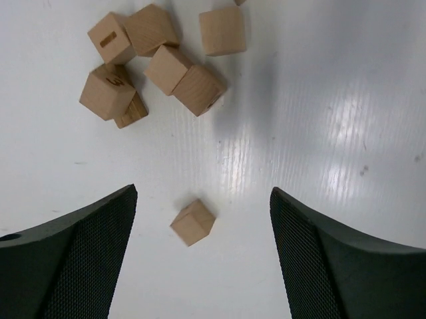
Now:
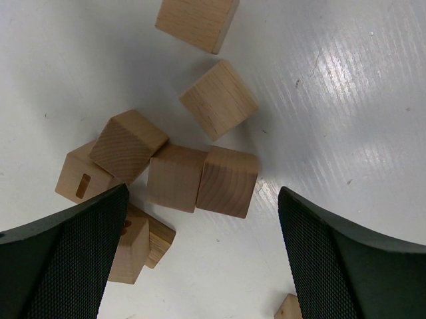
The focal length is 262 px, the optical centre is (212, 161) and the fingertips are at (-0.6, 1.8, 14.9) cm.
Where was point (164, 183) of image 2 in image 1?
[161, 66]
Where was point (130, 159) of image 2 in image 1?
[148, 38]
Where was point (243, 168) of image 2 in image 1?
[213, 82]
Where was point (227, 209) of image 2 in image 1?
[189, 105]
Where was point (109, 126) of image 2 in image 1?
[147, 8]
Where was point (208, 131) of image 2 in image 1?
[204, 45]
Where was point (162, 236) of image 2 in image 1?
[138, 108]
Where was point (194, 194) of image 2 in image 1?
[175, 83]
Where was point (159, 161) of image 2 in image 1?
[166, 49]
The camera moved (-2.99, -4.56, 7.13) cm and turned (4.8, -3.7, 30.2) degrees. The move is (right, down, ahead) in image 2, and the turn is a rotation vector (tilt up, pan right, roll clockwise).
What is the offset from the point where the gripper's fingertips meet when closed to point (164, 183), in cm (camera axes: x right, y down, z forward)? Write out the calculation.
Match in image 1: (161, 66)
Lens distortion: small
With the camera's turn undone = (161, 66) rotated by (-4.8, 3.7, -30.2) degrees = (145, 123)
Shift in y = 123 - 183 = -60 px
Pixels from centre = 123 - 161 = -38 px
Depth = (focal length * move down - pixels from centre * move ahead) / shift = (262 * (-4.56) - (-38) * 7.13) / (-60) = (-1194.72 - (-270.94)) / (-60) = -923.78 / (-60) = 15.4 cm
Right of the camera = (x - centre x) * depth / focal length = (164 - 212) * 15.4 / 262 = -2.8 cm
Down from the camera = (y - centre y) * depth / focal length = (183 - 161) * 15.4 / 262 = 1.3 cm
Offset = (right, down, depth) - fingertips = (-2.8, 1.3, 15.4) - (-0.6, 1.8, 14.9) = (-2.2, -0.5, 0.5) cm
Would closing now pinch that exact spot? maybe
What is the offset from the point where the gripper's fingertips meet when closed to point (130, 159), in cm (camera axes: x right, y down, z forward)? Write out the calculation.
Match in image 1: (148, 38)
Lens distortion: small
With the camera's turn undone = (148, 38) rotated by (-4.8, 3.7, -30.2) degrees = (122, 107)
Shift in y = 107 - 159 = -52 px
Pixels from centre = 107 - 161 = -54 px
Depth = (focal length * move down - pixels from centre * move ahead) / shift = (262 * (-4.56) - (-54) * 7.13) / (-52) = (-1194.72 - (-385.02)) / (-52) = -809.7 / (-52) = 15.6 cm
Right of the camera = (x - centre x) * depth / focal length = (130 - 212) * 15.6 / 262 = -4.9 cm
Down from the camera = (y - centre y) * depth / focal length = (159 - 161) * 15.6 / 262 = -0.1 cm
Offset = (right, down, depth) - fingertips = (-4.9, -0.1, 15.6) - (-0.6, 1.8, 14.9) = (-4.3, -1.9, 0.7) cm
Would closing now pinch that exact spot? no
